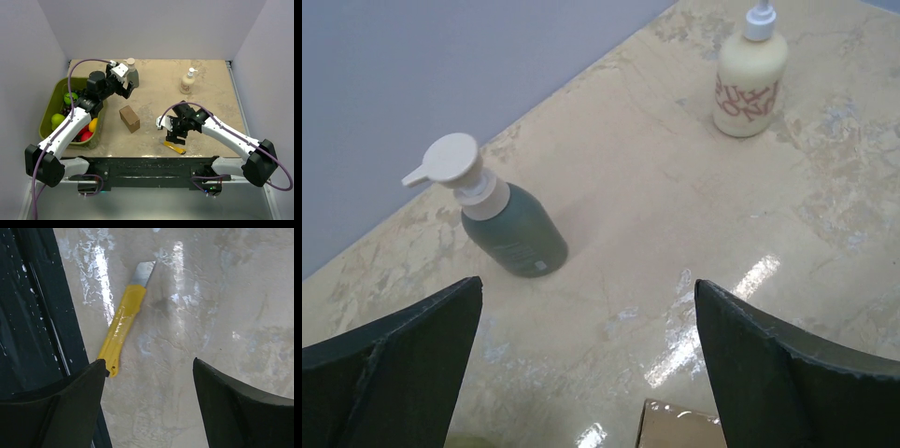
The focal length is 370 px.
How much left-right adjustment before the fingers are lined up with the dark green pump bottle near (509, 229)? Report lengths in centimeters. 8.4 cm left to line up with the dark green pump bottle near (509, 229).
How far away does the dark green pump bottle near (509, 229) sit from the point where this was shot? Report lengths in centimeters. About 34.8 cm.
